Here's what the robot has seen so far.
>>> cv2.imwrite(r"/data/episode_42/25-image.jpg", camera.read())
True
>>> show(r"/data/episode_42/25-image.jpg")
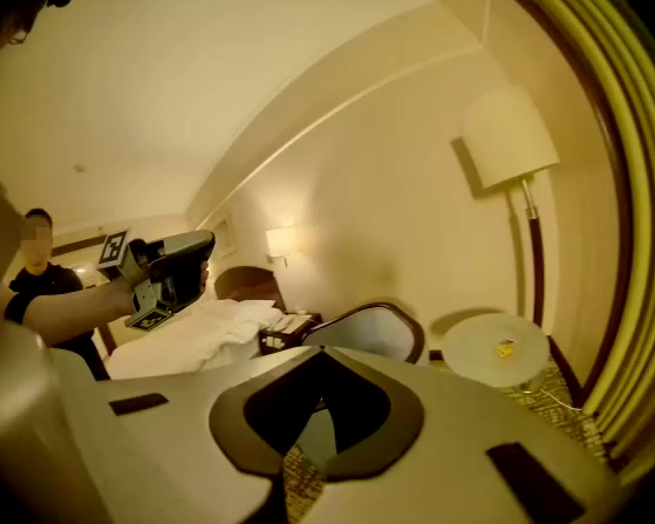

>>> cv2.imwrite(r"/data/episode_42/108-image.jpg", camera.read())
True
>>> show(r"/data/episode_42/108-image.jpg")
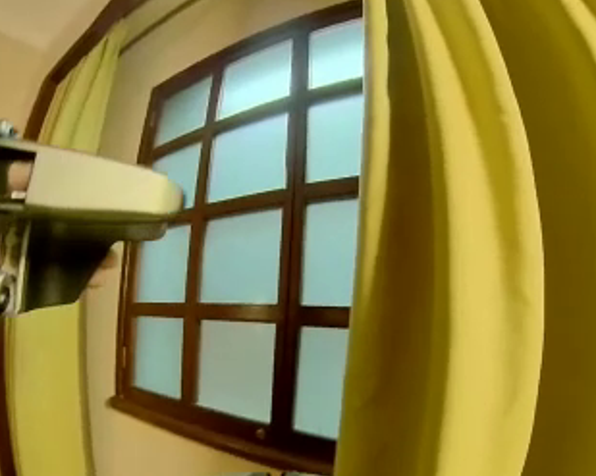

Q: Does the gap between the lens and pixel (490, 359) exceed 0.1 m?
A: Yes.
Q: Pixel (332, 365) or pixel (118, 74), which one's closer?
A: pixel (332, 365)
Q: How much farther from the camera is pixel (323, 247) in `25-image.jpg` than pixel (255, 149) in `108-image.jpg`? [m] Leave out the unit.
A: 0.71
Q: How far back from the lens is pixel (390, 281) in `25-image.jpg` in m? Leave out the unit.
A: 1.27
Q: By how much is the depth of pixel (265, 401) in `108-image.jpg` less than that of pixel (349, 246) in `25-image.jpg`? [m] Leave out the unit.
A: 0.80
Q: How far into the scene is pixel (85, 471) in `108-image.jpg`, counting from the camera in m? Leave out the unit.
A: 0.61
